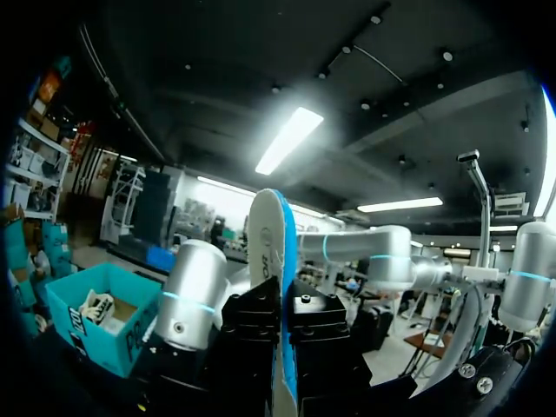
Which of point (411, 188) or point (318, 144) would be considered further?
point (411, 188)

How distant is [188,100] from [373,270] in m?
3.316

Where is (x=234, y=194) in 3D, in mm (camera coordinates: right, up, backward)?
(-1352, 529, -4985)

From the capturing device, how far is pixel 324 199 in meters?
5.056

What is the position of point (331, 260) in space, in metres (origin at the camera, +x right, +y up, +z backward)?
(0.158, -0.152, -0.568)

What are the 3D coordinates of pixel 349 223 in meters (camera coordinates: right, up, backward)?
(1.986, -0.313, -5.206)

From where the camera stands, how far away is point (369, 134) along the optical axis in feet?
6.518

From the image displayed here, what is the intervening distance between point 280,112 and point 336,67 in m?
1.157

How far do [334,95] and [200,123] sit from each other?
252.6cm

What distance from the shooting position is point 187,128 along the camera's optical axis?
3209 millimetres

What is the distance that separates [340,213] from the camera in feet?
16.550

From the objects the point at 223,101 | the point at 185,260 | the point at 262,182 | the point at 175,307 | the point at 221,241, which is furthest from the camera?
the point at 262,182

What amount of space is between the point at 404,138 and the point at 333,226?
3.364 meters

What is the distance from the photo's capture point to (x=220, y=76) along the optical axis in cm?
184.4

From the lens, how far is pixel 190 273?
0.262 meters

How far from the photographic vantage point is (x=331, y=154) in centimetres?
289.6

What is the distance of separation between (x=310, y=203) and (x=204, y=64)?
4.127 m

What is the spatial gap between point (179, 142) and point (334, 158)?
12.295ft

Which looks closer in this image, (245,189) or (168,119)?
(168,119)

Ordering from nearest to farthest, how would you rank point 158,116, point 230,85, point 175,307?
point 175,307 < point 230,85 < point 158,116

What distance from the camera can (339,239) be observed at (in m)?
0.544

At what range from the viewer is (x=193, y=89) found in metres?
2.098
